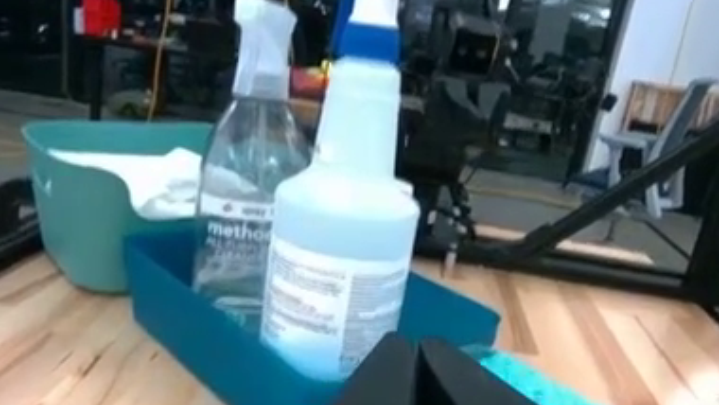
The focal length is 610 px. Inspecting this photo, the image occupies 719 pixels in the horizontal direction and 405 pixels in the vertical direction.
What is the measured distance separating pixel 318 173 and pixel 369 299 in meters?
0.077

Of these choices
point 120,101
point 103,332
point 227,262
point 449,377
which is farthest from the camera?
point 120,101

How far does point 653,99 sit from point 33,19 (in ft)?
16.548

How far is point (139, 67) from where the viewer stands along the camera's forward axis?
16.846 feet

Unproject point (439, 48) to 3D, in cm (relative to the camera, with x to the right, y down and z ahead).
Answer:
(7.8, -14.9, 61.2)

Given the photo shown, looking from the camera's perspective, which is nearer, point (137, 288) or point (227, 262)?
point (227, 262)

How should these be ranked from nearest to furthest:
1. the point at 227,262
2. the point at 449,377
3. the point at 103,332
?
the point at 449,377 → the point at 227,262 → the point at 103,332

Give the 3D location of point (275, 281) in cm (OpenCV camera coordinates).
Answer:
(-4.9, 4.6, 35.7)

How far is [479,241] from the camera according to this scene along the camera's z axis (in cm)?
78.5

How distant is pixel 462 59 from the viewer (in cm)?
59.6

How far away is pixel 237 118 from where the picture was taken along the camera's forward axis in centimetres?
40.0

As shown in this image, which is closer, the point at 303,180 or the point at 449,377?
the point at 449,377

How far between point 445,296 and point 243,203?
18.2cm

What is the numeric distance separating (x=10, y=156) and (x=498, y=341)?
4233mm

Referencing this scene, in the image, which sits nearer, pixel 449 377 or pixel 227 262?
pixel 449 377

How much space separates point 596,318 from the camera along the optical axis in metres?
0.650

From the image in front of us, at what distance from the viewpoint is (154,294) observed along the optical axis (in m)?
0.459

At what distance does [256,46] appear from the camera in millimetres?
381

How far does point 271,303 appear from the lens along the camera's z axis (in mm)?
362

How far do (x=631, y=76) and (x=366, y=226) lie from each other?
5037 mm

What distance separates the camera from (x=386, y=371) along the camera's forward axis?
0.085 meters

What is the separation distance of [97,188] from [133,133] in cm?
19.1

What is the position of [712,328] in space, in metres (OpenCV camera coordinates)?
(0.394, 0.140, 0.667)
